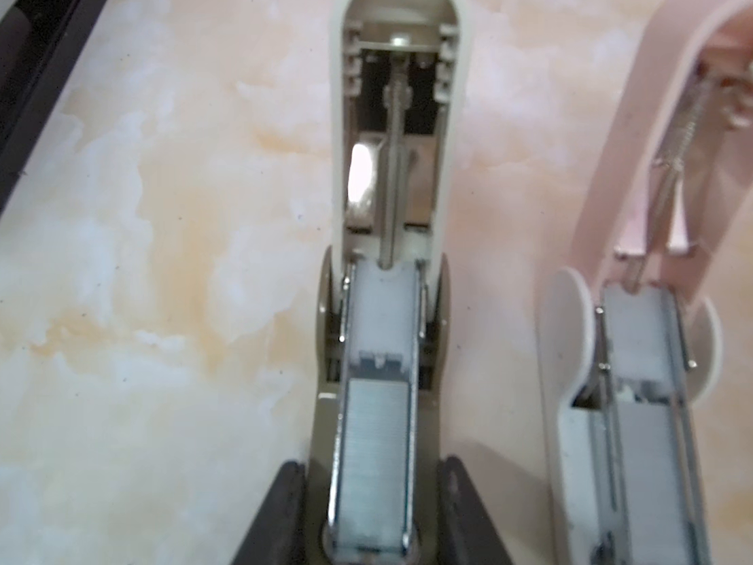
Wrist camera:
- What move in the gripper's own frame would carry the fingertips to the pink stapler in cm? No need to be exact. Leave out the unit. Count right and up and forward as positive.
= 6, 8, 1
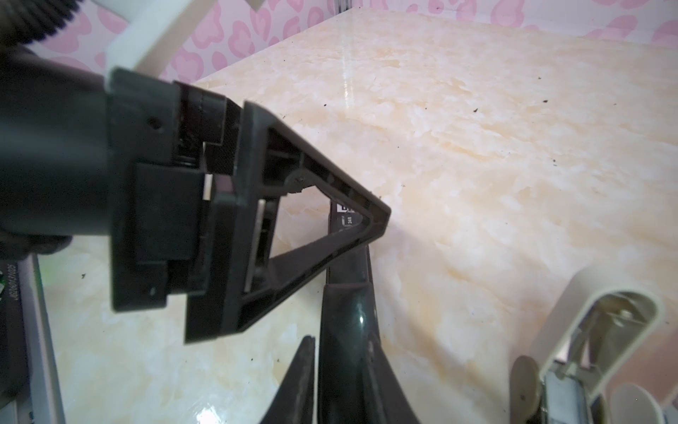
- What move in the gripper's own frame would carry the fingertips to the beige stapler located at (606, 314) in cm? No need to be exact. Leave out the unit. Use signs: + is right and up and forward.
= 11, 1, 0
